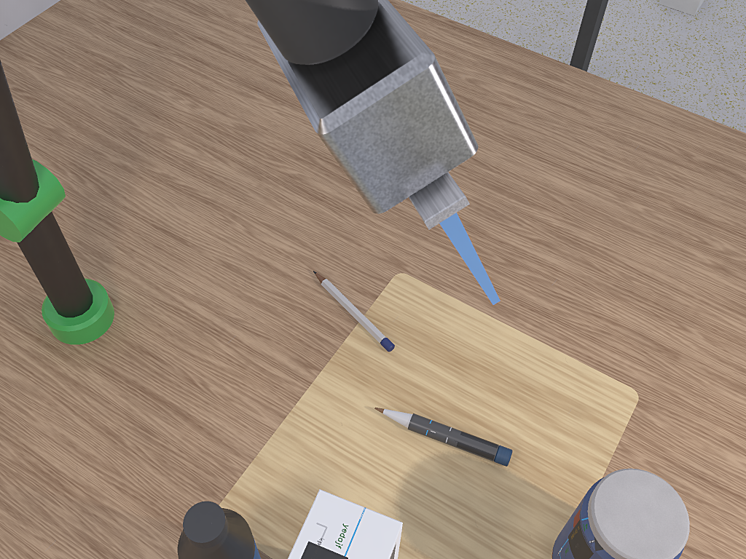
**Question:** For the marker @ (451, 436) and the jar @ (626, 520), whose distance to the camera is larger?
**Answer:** the marker

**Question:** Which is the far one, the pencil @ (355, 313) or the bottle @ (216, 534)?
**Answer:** the pencil

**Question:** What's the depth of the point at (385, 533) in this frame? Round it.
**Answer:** 54 centimeters

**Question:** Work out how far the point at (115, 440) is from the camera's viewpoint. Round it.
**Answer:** 76 centimeters

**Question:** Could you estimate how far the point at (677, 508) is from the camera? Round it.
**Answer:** 59 centimeters

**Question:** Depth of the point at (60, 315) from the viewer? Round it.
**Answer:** 81 centimeters

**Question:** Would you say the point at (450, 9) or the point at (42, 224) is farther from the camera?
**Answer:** the point at (450, 9)

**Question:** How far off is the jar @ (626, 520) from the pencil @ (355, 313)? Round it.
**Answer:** 37 centimeters

